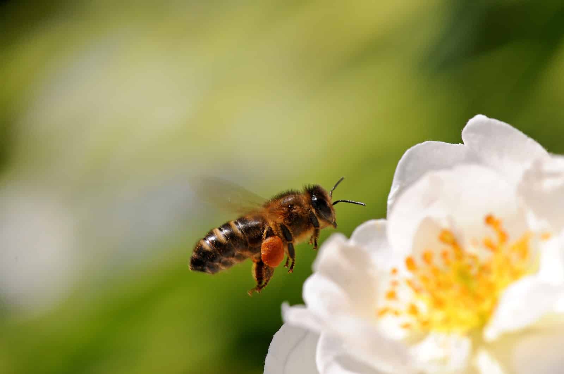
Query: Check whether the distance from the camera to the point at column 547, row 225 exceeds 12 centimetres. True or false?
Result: False
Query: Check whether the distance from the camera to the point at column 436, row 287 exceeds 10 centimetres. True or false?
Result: False
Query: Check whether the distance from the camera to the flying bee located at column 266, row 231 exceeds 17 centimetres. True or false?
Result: False
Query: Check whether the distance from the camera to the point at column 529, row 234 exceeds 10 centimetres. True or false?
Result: False
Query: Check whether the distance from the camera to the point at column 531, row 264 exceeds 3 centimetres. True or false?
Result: True
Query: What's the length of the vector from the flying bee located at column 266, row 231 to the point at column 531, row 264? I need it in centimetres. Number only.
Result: 2.7
